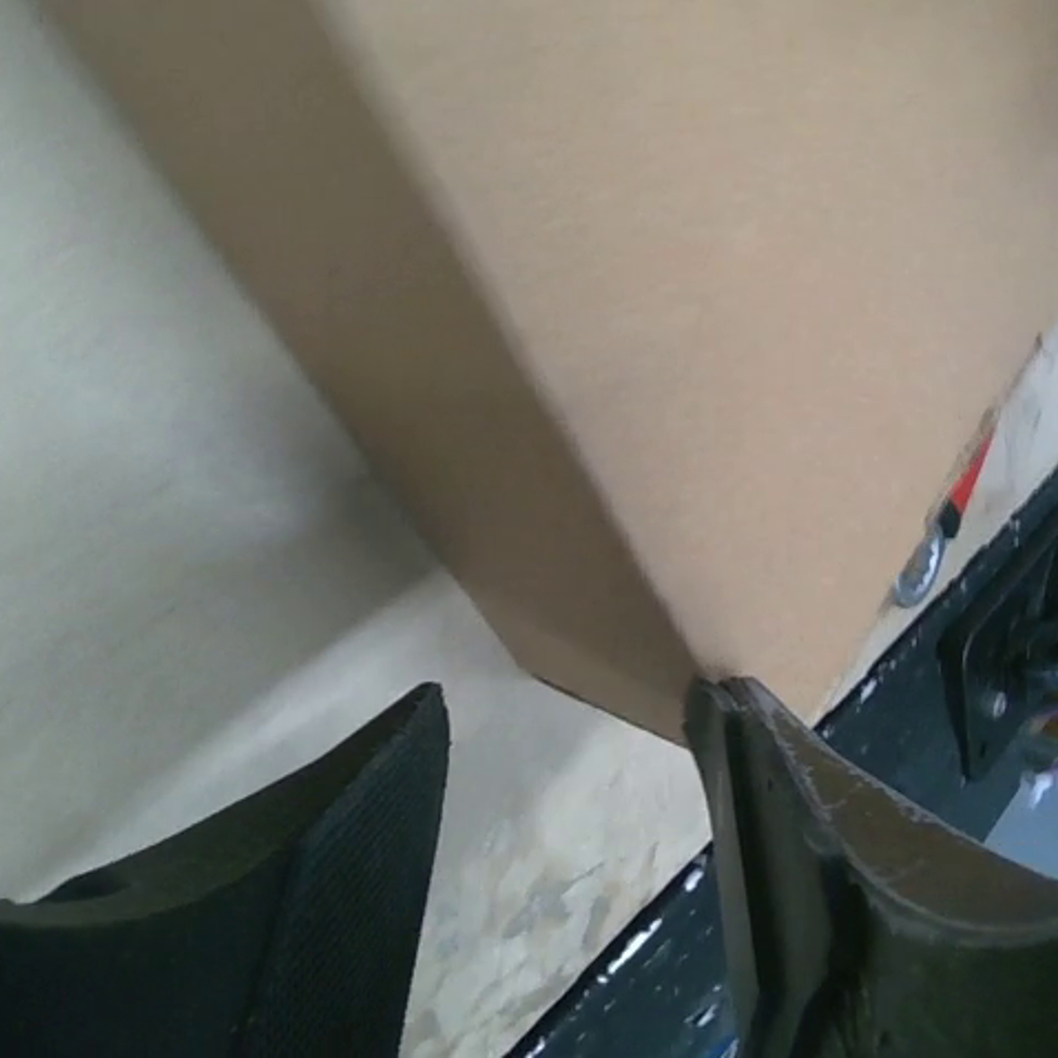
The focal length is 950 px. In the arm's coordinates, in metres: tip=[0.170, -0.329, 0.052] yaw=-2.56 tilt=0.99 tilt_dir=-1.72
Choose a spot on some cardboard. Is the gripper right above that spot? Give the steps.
Cardboard: at (656, 244)
Spot straight below the gripper: (428, 635)
Offset right in the image ≈ -0.007 m, after correcting for the viewing angle (in raw pixels, the point is right of the landing spot)
Offset up in the image ≈ 0.064 m
Image right, in the arm's axes = (cos(yaw), sin(yaw)) = (cos(-2.56), sin(-2.56)) = (-0.836, -0.549)
Image up, in the arm's axes = (-sin(yaw), cos(yaw)) = (0.549, -0.836)
Move = offset right × image right + offset up × image up = -0.007 × (-0.836, -0.549) + 0.064 × (0.549, -0.836) = (0.041, -0.050) m
New position = tip + move = (0.170, -0.329) + (0.041, -0.050) = (0.211, -0.379) m
Length of the move = √(0.041² + (-0.050)²) = 0.065 m
Lined up (within 0.02 m)? 0.065 ≥ 0.02, so no
